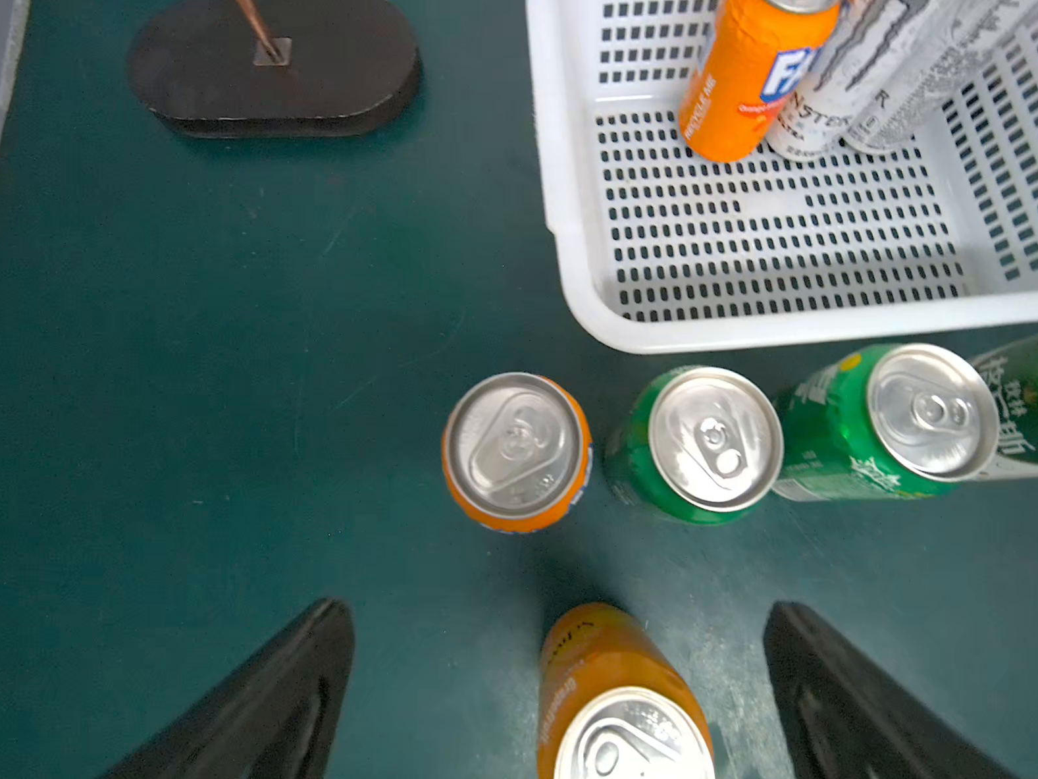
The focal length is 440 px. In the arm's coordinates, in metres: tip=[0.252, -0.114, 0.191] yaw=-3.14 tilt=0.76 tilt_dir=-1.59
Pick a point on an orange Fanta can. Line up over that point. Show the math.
Orange Fanta can: pixel (770, 37)
Spot straight below the gripper: (553, 557)
Gap right in the picture ≈ 0.116 m
Gap up in the picture ≈ 0.256 m
Picture right, in the arm's axes = (cos(yaw), sin(yaw)) = (cos(-3.14), sin(-3.14)) = (-1.000, -0.002)
Picture up, in the arm's axes = (-sin(yaw), cos(yaw)) = (0.002, -1.000)
Move = gap right · picture right + gap up · picture up = 0.116 · (-1.000, -0.002) + 0.256 · (0.002, -1.000) = (-0.115, -0.256) m
Goal = tip + move = (0.252, -0.114) + (-0.115, -0.256) = (0.137, -0.370) m
Length of the move = √((-0.115)² + (-0.256)²) = 0.281 m
Lined up before the move (within 0.02 m)? 0.281 ≥ 0.02, so no
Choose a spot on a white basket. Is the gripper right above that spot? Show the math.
White basket: pixel (1029, 215)
Spot straight below the gripper: (553, 557)
Gap right in the picture ≈ 0.308 m
Gap up in the picture ≈ 0.197 m
Picture right, in the arm's axes = (cos(yaw), sin(yaw)) = (cos(-3.14), sin(-3.14)) = (-1.000, -0.002)
Picture up, in the arm's axes = (-sin(yaw), cos(yaw)) = (0.002, -1.000)
Move = gap right · picture right + gap up · picture up = 0.308 · (-1.000, -0.002) + 0.197 · (0.002, -1.000) = (-0.308, -0.198) m
Goal = tip + move = (0.252, -0.114) + (-0.308, -0.198) = (-0.056, -0.312) m
Length of the move = √((-0.308)² + (-0.198)²) = 0.366 m
Lined up (within 0.02 m)? 0.366 ≥ 0.02, so no
